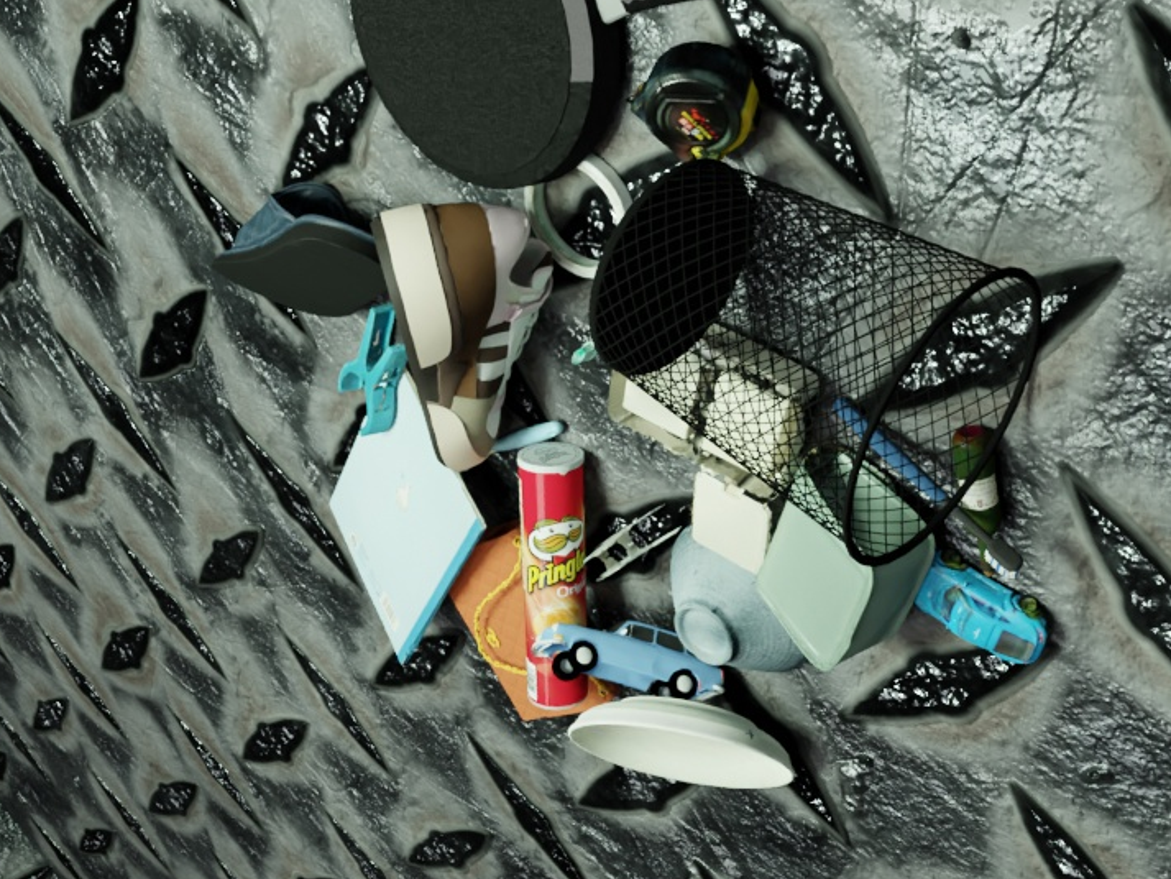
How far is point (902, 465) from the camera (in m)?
0.948
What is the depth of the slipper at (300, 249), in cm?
120.1
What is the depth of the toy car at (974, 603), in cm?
99.7
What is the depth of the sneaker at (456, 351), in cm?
111.8
